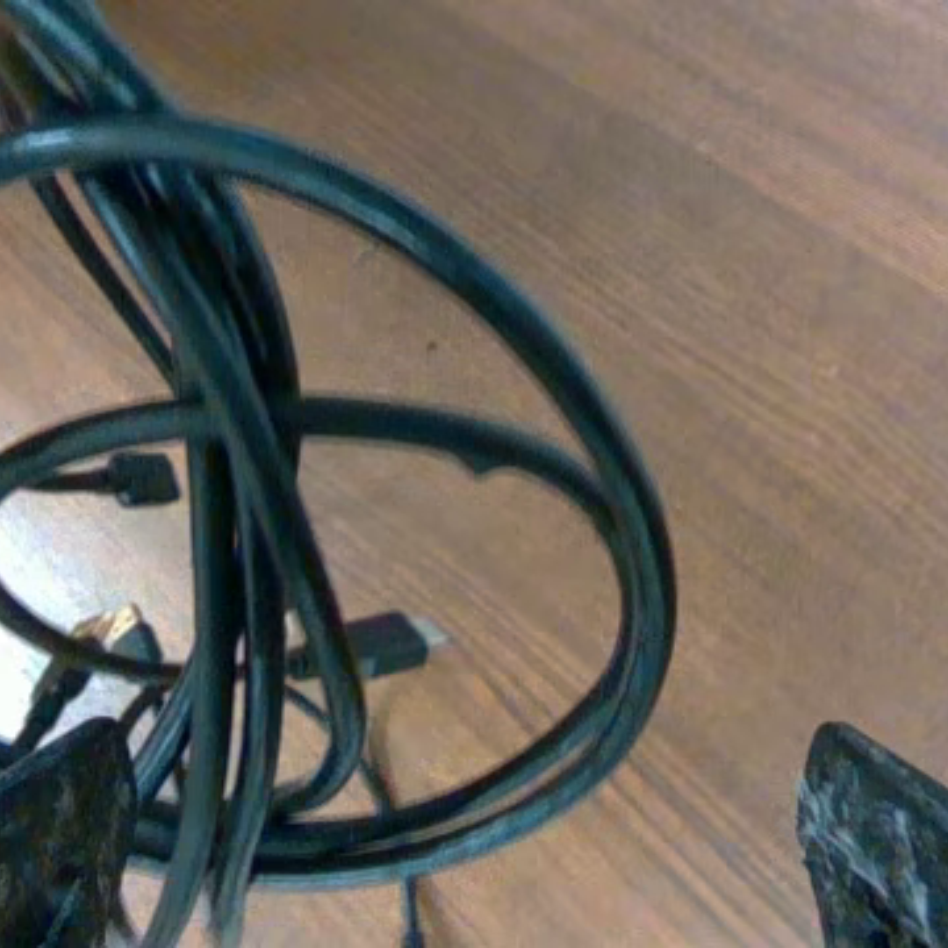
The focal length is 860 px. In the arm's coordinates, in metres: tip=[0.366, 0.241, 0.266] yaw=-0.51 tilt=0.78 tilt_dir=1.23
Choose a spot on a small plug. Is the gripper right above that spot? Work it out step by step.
Small plug: at (396, 641)
Going straight down, the gripper lands at: (575, 777)
Offset right in the picture ~ -0.077 m
Offset up in the picture ~ 0.056 m
Picture right, in the arm's axes = (cos(yaw), sin(yaw)) = (cos(-0.51), sin(-0.51)) = (0.873, -0.488)
Picture up, in the arm's axes = (-sin(yaw), cos(yaw)) = (0.488, 0.873)
Move = offset right * picture right + offset up * picture up = -0.077 * (0.873, -0.488) + 0.056 * (0.488, 0.873) = (-0.040, 0.086) m
Target = tip + move = (0.366, 0.241) + (-0.040, 0.086) = (0.326, 0.327) m
Distance to move = sqrt((-0.040)**2 + 0.086**2) = 0.095 m
Lined up (within 0.02 m)? 0.095 >= 0.02, so no
